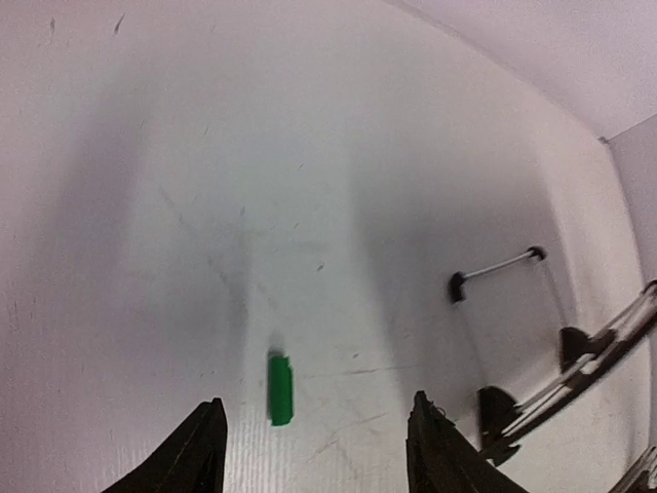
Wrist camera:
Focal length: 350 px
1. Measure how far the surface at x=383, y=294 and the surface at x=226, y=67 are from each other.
218 millimetres
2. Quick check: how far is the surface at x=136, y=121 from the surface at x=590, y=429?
606 millimetres
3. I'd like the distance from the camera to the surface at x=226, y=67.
256 millimetres
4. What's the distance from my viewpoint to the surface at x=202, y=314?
196 millimetres
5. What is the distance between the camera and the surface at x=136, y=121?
213 millimetres
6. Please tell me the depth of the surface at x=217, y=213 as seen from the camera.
218 millimetres
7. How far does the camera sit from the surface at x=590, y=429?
321 millimetres
